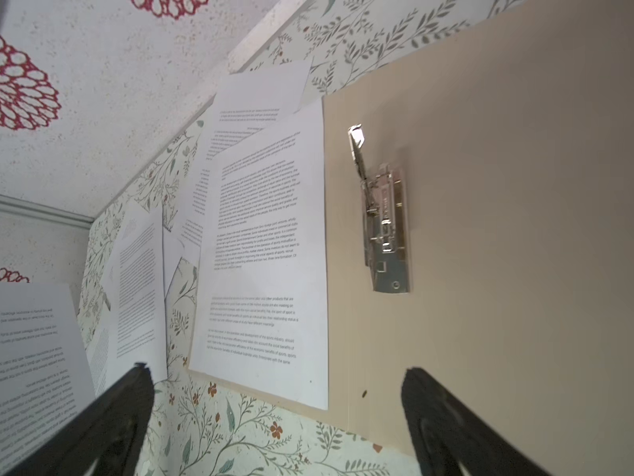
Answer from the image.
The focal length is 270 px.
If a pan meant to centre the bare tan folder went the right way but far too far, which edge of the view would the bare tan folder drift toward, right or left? left
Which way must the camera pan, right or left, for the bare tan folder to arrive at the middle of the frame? right
